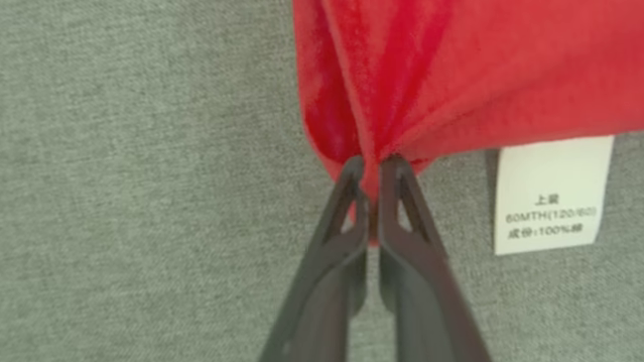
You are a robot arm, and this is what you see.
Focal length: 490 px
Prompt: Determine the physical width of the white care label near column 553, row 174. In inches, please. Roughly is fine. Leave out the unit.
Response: 1

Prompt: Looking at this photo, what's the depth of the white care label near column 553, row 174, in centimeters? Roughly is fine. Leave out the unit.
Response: 12

